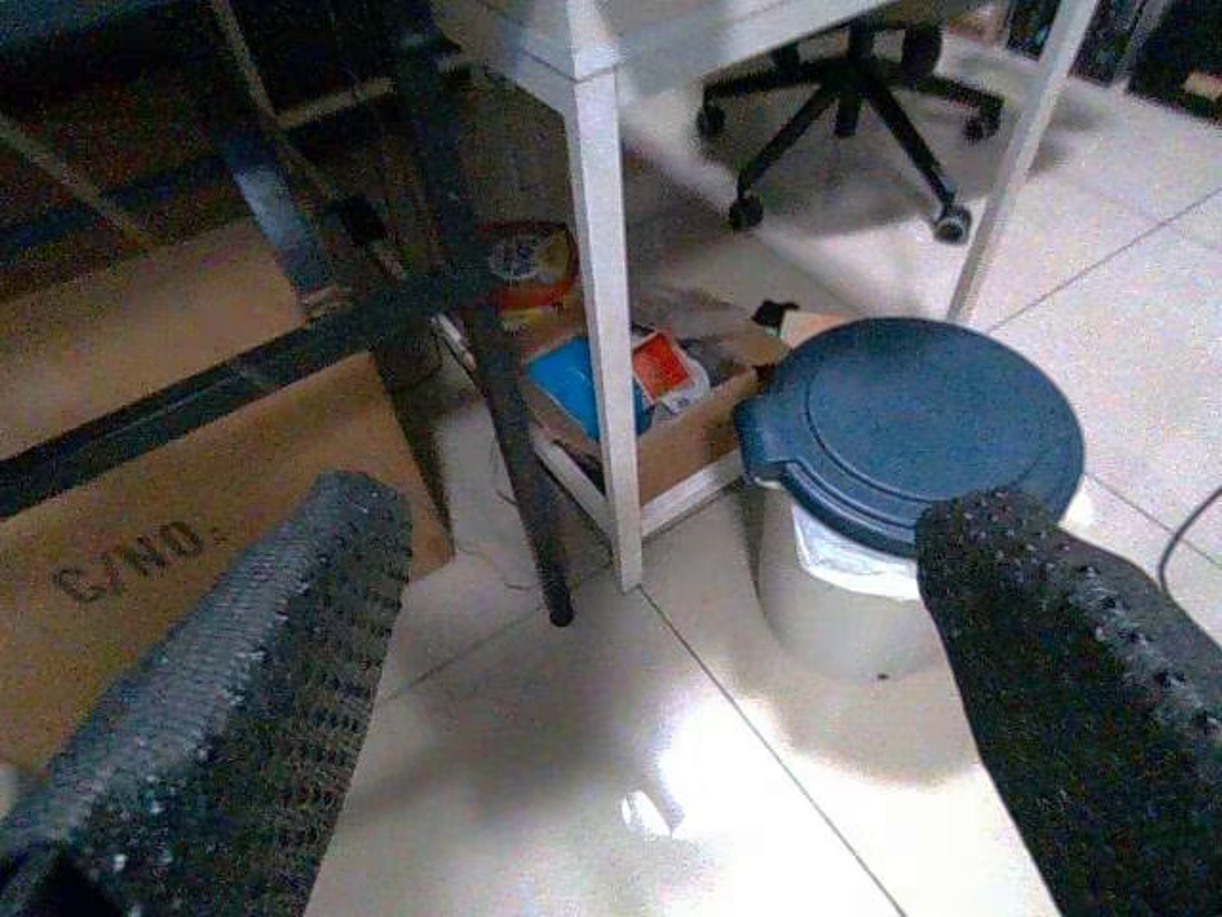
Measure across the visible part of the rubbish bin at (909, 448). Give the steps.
Actual span ≈ 36.6 cm
Edge pixels: (768, 613), (1000, 344)
Span in the image = sqrt((1000 - 768)^2 + (613 - 344)^2) = 355 px
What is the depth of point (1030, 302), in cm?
121.2
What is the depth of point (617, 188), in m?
0.550
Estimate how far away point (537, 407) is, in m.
0.932
